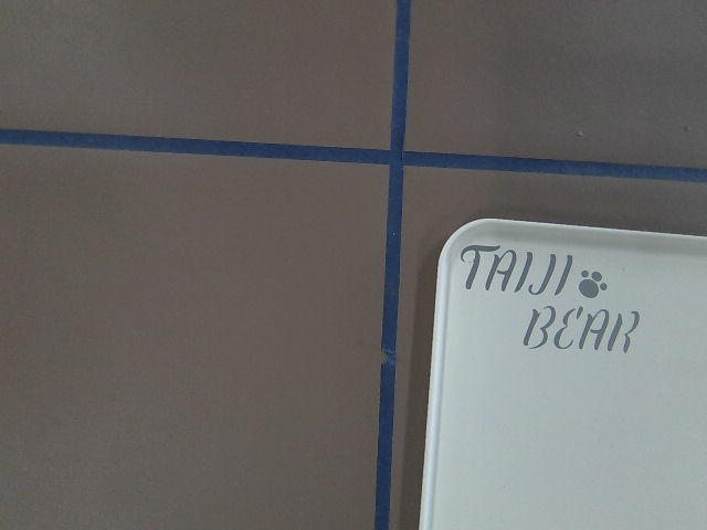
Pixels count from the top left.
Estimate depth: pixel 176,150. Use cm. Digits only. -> 34.4
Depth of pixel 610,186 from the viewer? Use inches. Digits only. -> 14.2
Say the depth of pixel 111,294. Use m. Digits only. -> 0.341
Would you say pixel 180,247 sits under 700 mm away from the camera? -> yep
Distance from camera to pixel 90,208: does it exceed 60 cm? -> nope
